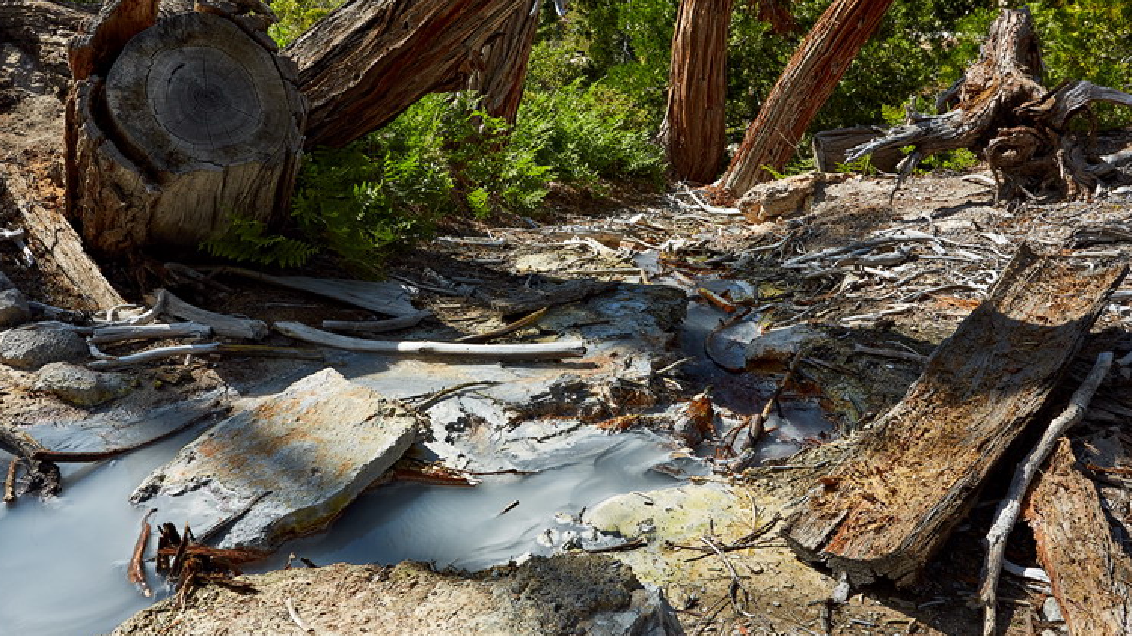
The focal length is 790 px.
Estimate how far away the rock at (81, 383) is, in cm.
290.6
